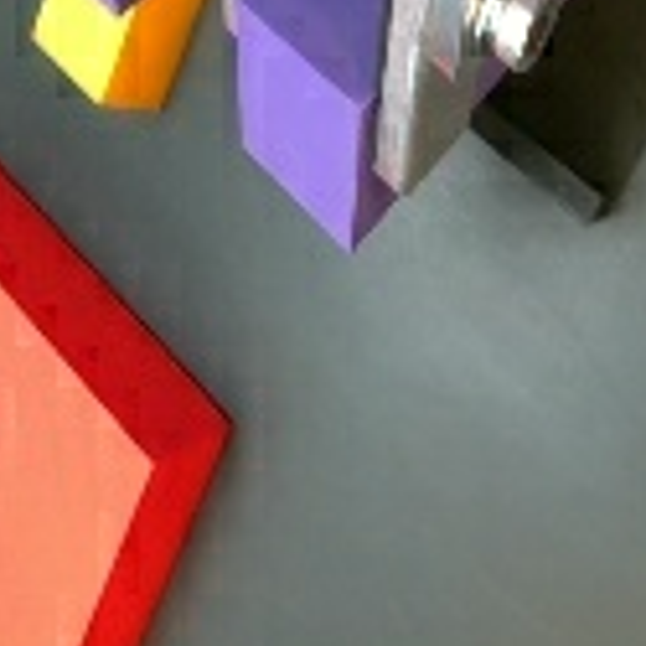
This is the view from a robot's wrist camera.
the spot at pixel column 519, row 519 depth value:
267 millimeters
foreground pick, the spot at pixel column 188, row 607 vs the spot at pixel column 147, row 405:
the spot at pixel column 147, row 405
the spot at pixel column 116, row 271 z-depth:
324 millimeters
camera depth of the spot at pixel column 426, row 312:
274 millimeters
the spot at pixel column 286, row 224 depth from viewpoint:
292 millimeters
